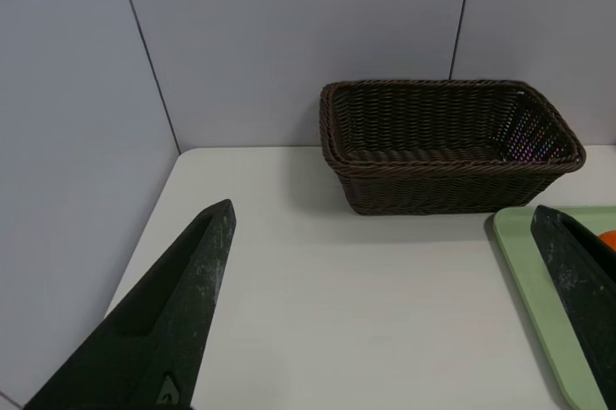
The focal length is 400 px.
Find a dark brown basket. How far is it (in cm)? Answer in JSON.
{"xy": [441, 147], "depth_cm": 60.2}
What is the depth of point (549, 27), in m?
0.52
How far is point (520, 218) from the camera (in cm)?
50.2
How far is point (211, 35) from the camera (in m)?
0.51
